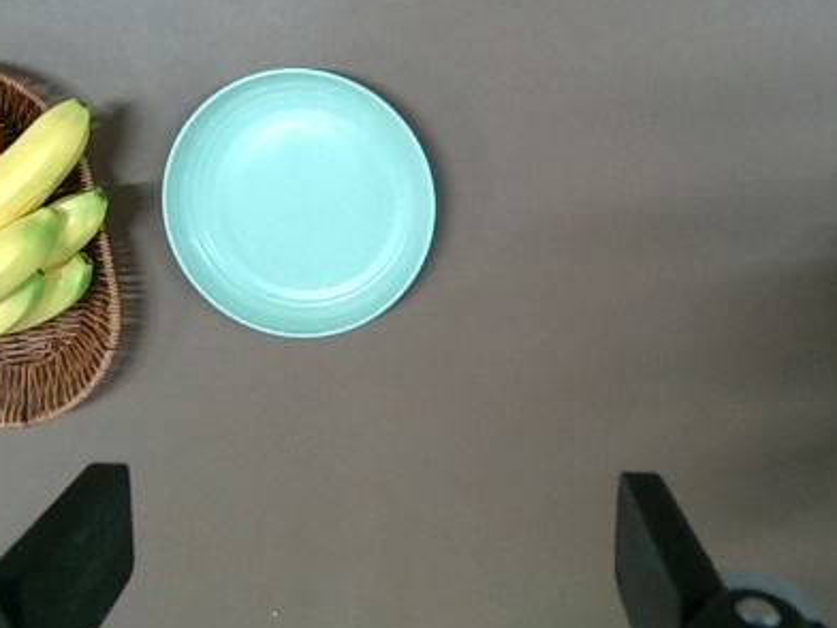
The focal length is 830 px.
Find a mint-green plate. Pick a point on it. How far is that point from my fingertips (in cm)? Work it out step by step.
Where the fingertips would meet: at (375, 518), depth ≈ 16.4 cm
Mint-green plate: at (299, 186), depth ≈ 61.6 cm
Ahead = object depth − fingertip depth = 61.6 − 16.4 = 45.2 cm
Right of the fingertips ≈ -8.4 cm
Down from the fingertips ≈ -7.6 cm
Distance = √(ahead² + right² + down²) = √(45.2² + (-8.4)² + (-7.6)²) = 46.6 cm
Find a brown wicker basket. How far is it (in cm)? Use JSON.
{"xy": [20, 379], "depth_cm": 64.6}
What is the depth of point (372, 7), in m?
0.59
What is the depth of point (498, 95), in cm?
60.3
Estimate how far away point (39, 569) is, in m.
0.12
